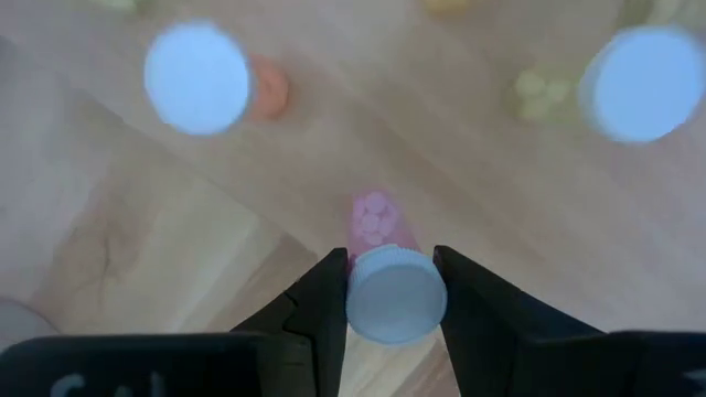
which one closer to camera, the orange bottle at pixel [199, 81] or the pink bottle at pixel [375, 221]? The orange bottle is closer to the camera.
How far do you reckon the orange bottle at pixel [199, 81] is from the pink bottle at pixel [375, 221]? roughly 6.8 centimeters
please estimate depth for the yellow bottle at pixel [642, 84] Estimated at 8.6 centimeters.
